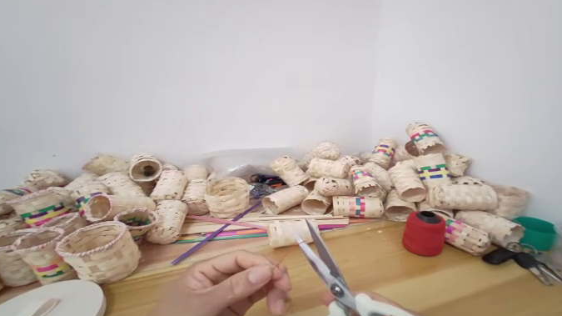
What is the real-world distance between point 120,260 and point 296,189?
38.8cm

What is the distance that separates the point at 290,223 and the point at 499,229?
0.380m

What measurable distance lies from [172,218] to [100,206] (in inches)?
5.27

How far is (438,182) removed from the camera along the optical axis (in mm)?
552

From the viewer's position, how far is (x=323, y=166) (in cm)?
68.5

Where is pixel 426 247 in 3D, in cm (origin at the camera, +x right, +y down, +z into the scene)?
(26.3, 21.3, 45.7)

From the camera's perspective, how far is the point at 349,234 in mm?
543

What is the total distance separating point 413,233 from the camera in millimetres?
462

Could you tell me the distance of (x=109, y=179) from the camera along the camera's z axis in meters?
0.631

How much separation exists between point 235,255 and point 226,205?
388 millimetres

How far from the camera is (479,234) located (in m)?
0.438

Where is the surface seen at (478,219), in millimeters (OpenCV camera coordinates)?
(381, 157, 483)

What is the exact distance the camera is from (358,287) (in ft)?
1.313

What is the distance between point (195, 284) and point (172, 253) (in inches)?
14.85

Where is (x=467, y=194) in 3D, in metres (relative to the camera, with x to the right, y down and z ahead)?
(0.361, 0.093, 0.487)

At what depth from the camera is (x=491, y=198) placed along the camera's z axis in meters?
0.482

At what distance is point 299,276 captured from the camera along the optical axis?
0.433m

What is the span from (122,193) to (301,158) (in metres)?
0.500
